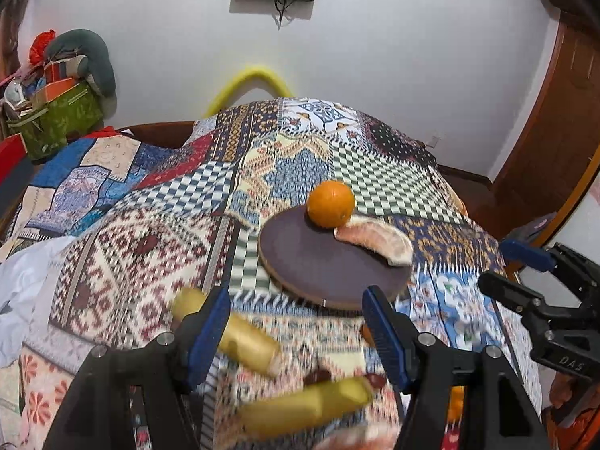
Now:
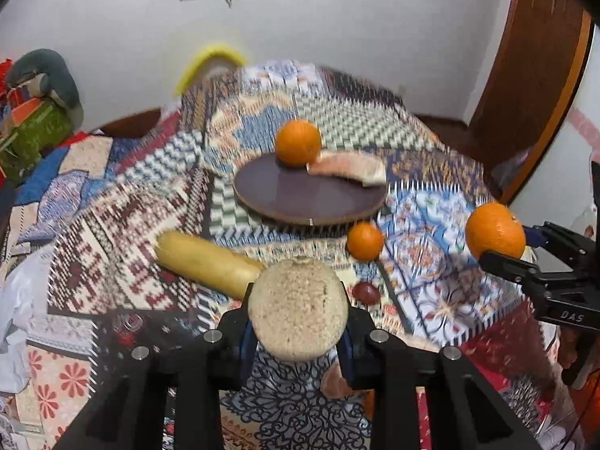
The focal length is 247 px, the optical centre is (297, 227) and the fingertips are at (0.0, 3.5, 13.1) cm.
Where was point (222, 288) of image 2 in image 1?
[234, 355]
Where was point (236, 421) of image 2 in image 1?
out of view
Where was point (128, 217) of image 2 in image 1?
[146, 255]
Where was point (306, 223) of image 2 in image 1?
[327, 305]
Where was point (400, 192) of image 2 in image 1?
[422, 274]
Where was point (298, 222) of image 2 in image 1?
[316, 301]
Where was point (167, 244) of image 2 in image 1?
[184, 299]
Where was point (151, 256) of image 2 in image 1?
[164, 304]
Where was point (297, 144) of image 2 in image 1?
[330, 208]
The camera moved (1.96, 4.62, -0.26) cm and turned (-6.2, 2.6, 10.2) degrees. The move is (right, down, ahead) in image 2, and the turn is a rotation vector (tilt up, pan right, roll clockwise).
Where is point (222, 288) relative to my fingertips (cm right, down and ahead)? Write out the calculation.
Same point in image 1: (234, 355)
Lens distortion: too large to triangulate
Depth by eye ~ 19.1 cm
Right of the camera ~ -6.2 cm
Down from the camera ~ 5.0 cm
Offset = (right, down, depth) - fingertips = (-6.2, 5.0, 19.1) - (0.0, 3.5, 13.1) = (-6.2, 1.5, 6.0) cm
Would the fingertips close on that exact spot? no
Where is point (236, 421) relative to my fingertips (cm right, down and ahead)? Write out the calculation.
Same point in image 1: out of view, so can't triangulate
Depth by eye ~ 12.6 cm
Right of the camera ~ -4.2 cm
Down from the camera ~ 13.3 cm
Offset = (right, down, depth) - fingertips = (-4.2, 13.3, 12.6) - (0.0, 3.5, 13.1) = (-4.2, 9.8, -0.5) cm
Would the fingertips close on that exact spot? no
